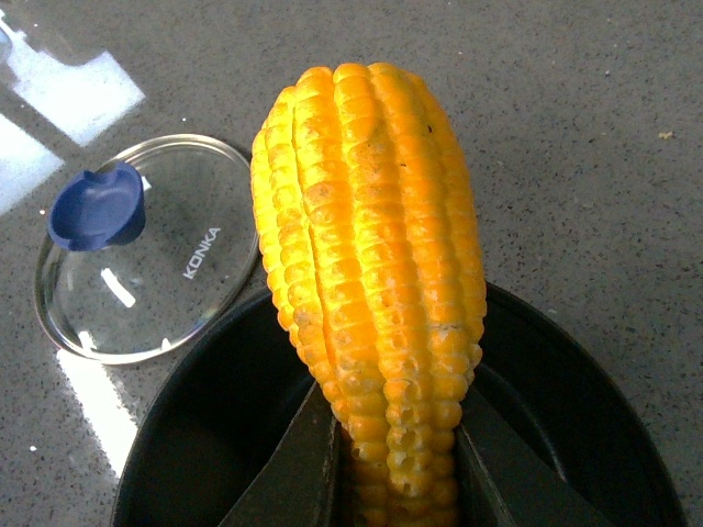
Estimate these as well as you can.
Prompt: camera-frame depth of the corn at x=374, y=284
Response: Approximately 7.5 centimetres

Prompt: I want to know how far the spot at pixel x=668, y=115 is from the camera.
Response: Approximately 25.4 centimetres

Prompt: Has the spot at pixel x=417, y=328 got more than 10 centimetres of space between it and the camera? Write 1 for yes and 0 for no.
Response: 0

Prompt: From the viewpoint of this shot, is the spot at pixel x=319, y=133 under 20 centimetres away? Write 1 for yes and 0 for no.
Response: 1

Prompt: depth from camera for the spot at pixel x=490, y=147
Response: Approximately 27.2 centimetres

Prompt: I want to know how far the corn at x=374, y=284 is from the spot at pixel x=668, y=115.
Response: Approximately 27.1 centimetres

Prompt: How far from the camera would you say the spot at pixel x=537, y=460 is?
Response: Approximately 6.7 centimetres

